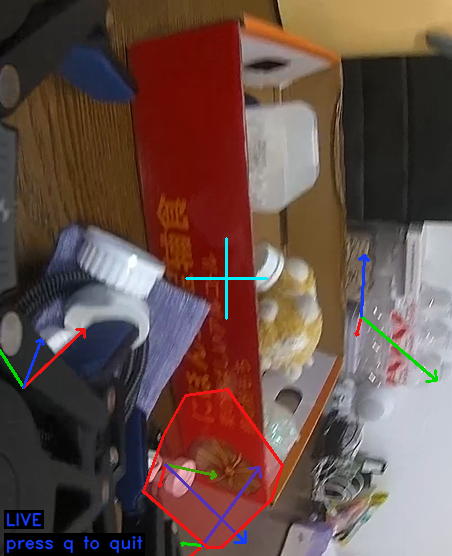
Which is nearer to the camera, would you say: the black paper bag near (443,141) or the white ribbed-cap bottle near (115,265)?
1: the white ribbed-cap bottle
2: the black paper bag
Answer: 1
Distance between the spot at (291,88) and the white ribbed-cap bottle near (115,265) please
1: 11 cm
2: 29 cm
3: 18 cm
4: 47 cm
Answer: 2
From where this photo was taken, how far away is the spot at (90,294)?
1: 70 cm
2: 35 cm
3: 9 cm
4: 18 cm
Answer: 4
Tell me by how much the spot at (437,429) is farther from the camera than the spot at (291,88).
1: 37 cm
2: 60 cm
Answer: 1
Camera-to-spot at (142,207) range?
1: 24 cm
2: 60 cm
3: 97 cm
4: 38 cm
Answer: 1
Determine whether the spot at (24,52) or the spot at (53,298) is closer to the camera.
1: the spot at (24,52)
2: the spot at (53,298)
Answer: 1
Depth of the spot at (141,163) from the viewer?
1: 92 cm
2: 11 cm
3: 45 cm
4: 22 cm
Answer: 4
